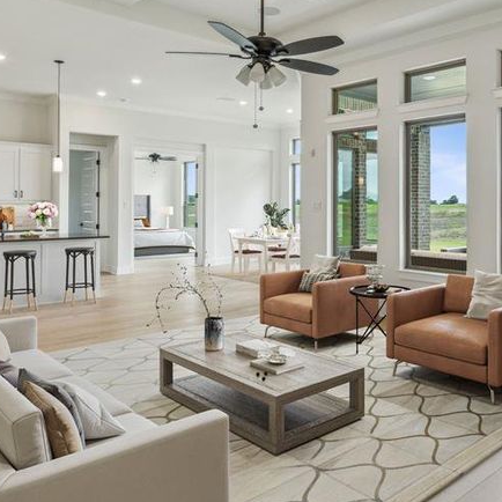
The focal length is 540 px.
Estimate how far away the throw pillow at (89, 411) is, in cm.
208.2
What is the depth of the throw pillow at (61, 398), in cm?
201.4
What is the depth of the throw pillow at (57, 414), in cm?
181.7
